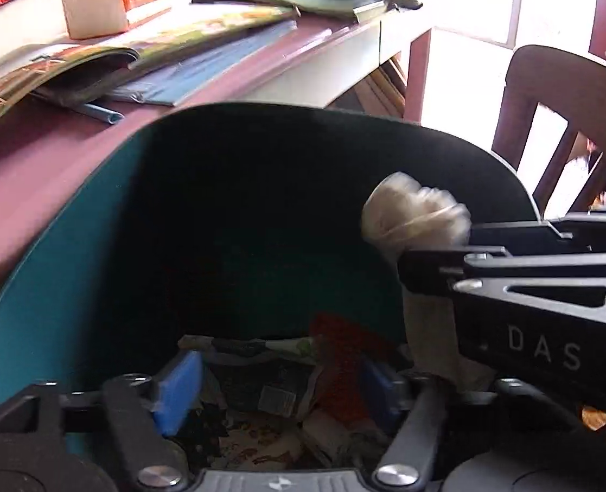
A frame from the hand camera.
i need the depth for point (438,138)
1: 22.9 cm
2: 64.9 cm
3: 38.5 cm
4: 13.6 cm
1
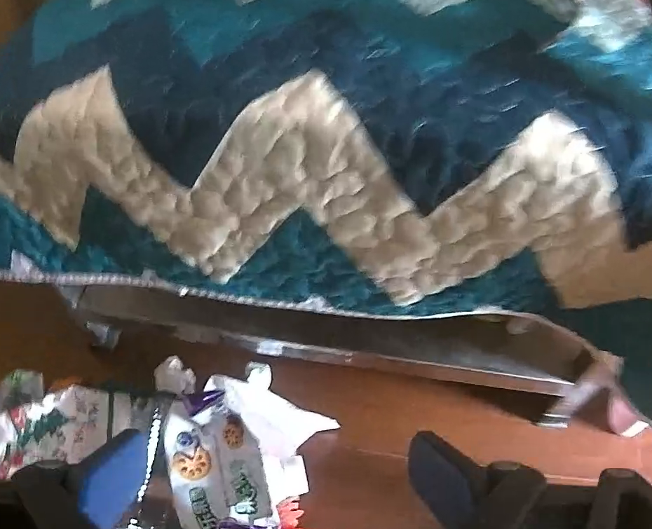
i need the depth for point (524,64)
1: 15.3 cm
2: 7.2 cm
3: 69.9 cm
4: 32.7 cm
4
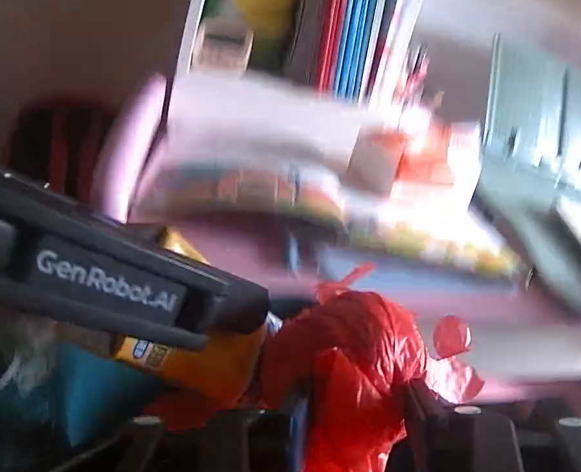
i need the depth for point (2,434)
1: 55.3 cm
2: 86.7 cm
1
